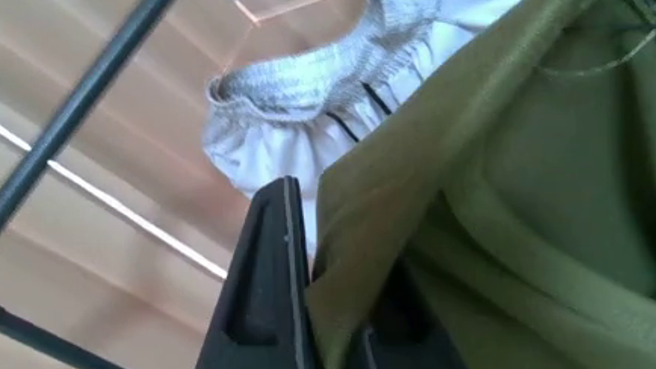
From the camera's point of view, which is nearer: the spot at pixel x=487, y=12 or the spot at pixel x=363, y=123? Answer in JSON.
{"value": "spot at pixel x=487, y=12"}
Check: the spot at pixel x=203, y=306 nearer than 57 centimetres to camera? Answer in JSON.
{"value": false}
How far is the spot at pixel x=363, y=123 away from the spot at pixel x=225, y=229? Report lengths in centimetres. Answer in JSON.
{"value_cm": 39.1}
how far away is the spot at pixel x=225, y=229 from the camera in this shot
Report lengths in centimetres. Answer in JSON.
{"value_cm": 80.7}
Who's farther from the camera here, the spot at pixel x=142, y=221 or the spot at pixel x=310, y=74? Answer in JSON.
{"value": "spot at pixel x=142, y=221"}
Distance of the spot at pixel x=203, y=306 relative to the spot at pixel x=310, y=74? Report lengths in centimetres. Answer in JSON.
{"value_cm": 50.6}
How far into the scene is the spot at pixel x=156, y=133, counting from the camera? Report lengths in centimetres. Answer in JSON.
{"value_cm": 73.6}
